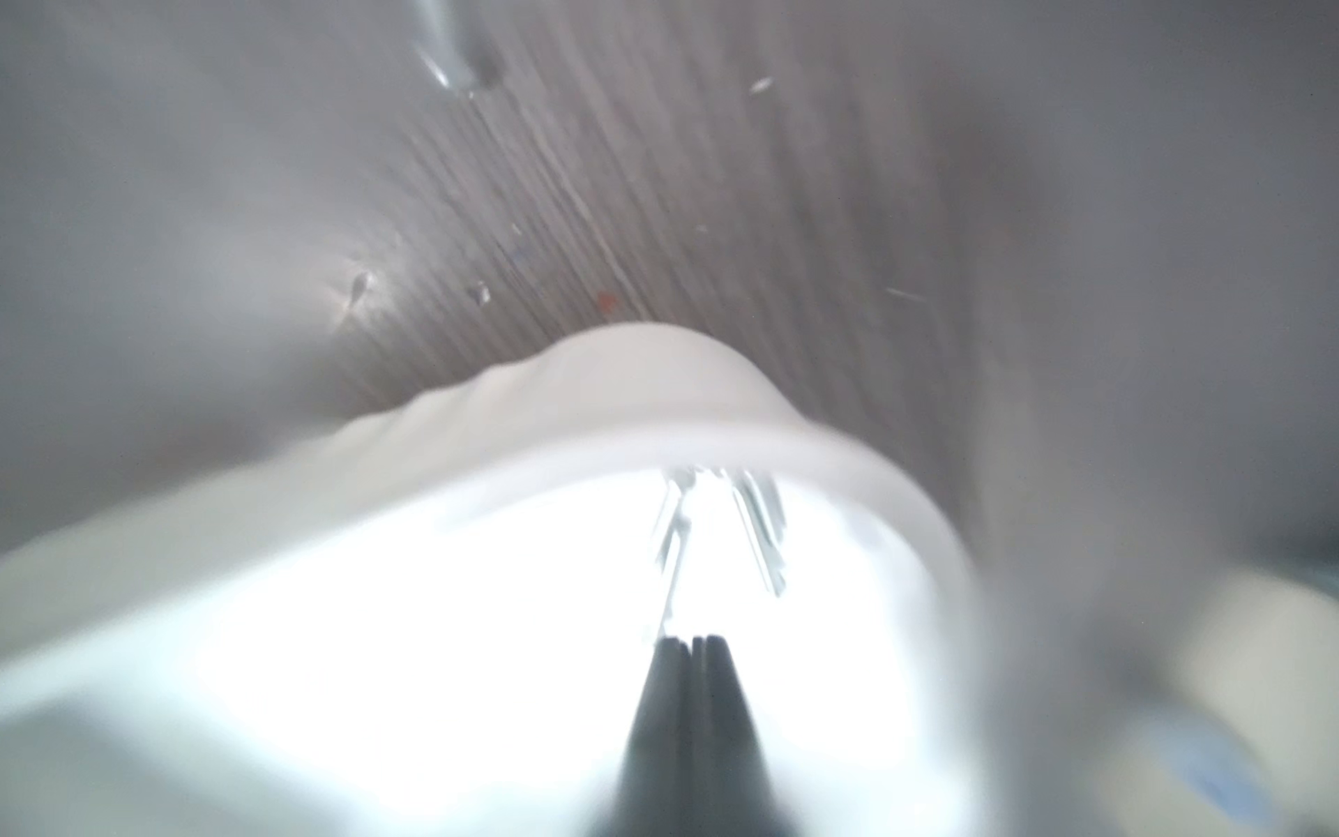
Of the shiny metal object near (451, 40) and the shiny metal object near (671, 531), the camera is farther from the shiny metal object near (671, 531).
